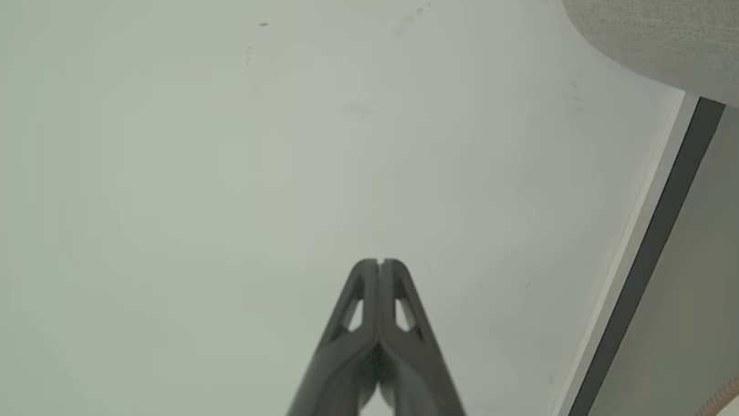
The 3D distance between pixel (601, 272) and pixel (57, 246) comes to 79.0 centimeters.
Pixel (181, 294) is at a depth of 65.8 centimeters.
From where the picture was taken, pixel (543, 127) is about 57.2 centimeters away.
